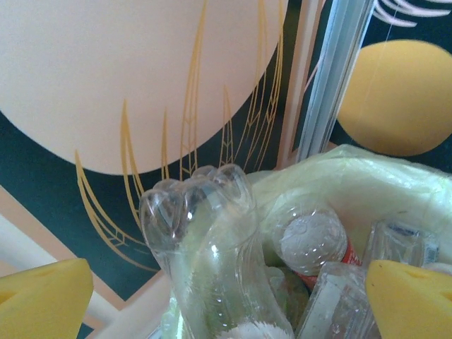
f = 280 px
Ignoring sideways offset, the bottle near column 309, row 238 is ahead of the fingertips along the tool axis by 126 mm.
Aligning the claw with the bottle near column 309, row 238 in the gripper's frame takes 73 mm to the right and 91 mm down.
